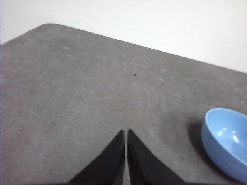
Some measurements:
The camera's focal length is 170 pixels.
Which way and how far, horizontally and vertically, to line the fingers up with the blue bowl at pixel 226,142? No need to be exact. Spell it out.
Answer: Right: eighteen centimetres / down: twelve centimetres.
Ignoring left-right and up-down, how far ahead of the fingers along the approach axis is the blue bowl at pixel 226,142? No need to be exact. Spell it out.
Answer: Sixteen centimetres.
